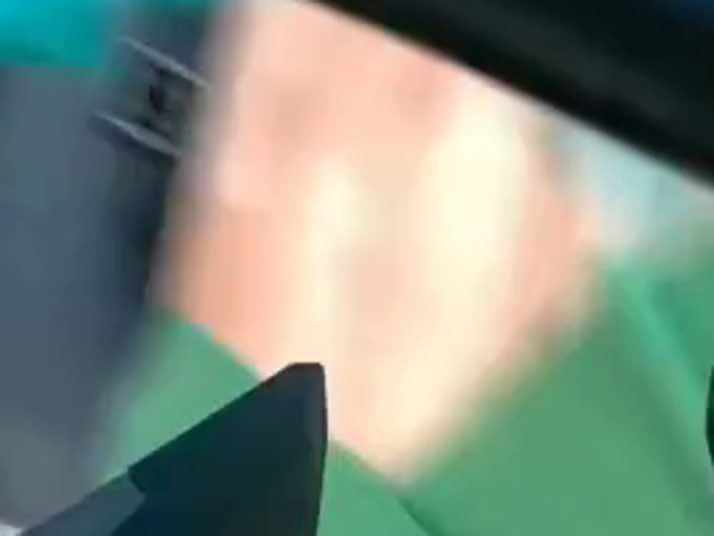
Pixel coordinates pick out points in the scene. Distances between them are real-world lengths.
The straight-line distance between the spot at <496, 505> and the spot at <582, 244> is 3.6 inches.
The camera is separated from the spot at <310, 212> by 15.4 inches.
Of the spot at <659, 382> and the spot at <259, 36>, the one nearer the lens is the spot at <659, 382>.
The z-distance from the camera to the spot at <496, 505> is 11.0 inches.
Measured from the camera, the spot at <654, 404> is 9.8 inches away.
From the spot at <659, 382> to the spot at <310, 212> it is 7.5 inches.
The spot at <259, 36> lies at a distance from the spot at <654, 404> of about 11.7 inches.
